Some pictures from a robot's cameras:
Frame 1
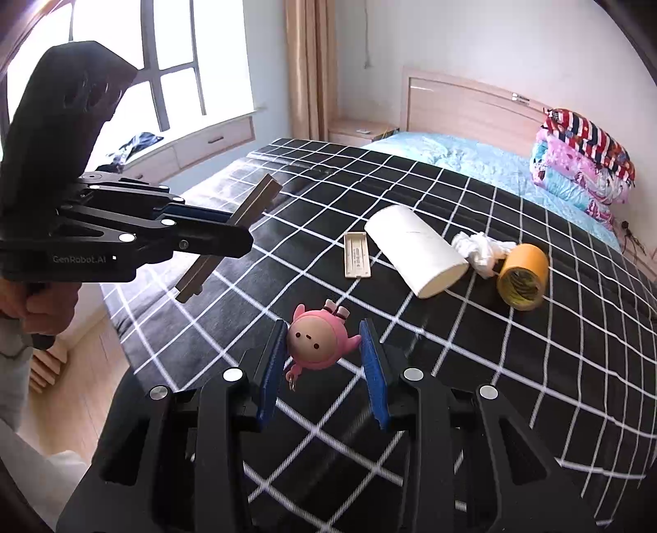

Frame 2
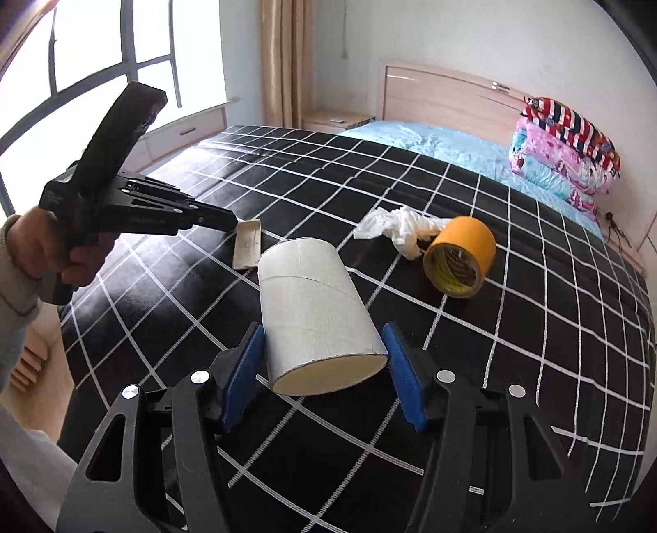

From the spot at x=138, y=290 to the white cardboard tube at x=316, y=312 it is 185 mm.
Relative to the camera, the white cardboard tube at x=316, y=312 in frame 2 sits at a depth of 115 mm.
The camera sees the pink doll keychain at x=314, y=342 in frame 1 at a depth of 109 mm.
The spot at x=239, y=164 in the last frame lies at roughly 341 mm from the camera.
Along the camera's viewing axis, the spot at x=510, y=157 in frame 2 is 1104 mm out.
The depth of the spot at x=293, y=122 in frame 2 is 1667 mm.
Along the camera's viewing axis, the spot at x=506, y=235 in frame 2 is 217 mm out.
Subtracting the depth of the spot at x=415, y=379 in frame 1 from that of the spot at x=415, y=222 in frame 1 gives 158 mm.
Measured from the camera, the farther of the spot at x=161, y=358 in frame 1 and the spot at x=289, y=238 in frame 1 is the spot at x=289, y=238 in frame 1.
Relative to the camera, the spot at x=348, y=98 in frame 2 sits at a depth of 1761 mm.
